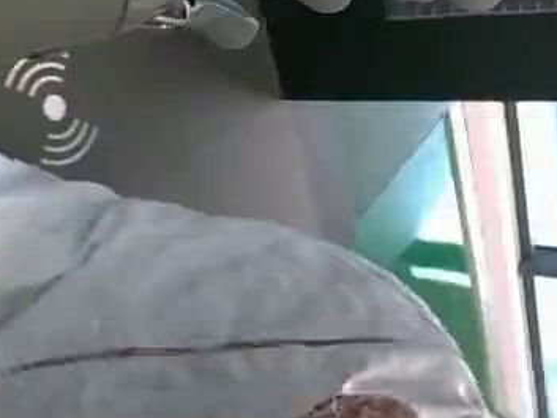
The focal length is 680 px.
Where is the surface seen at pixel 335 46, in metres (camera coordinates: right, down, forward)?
(0.035, -0.100, 0.408)

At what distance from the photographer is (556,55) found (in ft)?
1.078

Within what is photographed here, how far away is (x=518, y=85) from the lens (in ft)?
1.148

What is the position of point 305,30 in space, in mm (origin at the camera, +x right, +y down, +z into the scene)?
(17, -111, 416)

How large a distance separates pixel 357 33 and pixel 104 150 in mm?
161

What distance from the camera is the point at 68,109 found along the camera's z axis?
0.321m

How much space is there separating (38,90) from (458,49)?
0.214 m

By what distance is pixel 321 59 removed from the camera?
1.375ft

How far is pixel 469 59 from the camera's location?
35.9 cm

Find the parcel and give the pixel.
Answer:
[180, 376]

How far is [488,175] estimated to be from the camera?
9.012 feet

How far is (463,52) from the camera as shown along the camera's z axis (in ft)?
1.181

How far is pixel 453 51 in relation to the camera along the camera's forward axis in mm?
362
